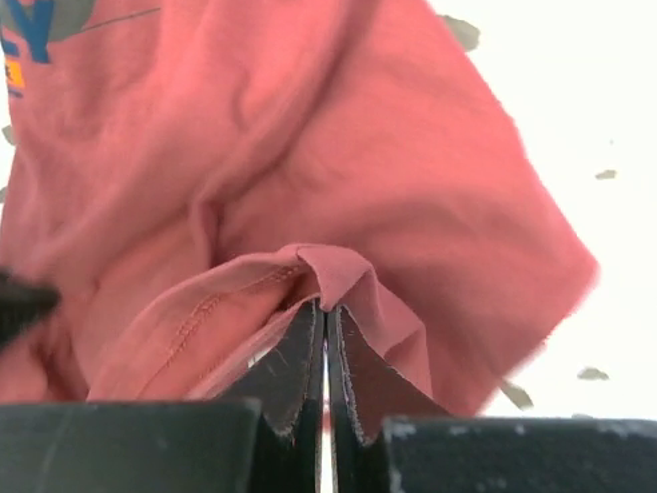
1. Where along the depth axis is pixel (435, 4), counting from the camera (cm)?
Close to 20.5 centimetres.
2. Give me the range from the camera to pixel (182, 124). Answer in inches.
The camera is 8.3 inches from pixel (182, 124).
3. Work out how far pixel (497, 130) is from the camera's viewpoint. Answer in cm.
Maybe 20.0 centimetres.
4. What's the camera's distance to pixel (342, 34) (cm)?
The depth is 20.6 centimetres.
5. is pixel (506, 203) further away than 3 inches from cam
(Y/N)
Y
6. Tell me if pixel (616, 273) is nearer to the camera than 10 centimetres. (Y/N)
N
